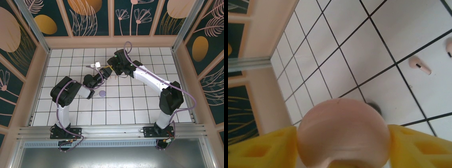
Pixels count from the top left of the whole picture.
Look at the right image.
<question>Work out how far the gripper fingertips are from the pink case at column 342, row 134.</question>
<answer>The fingertips are 1.6 centimetres from the pink case at column 342, row 134.</answer>
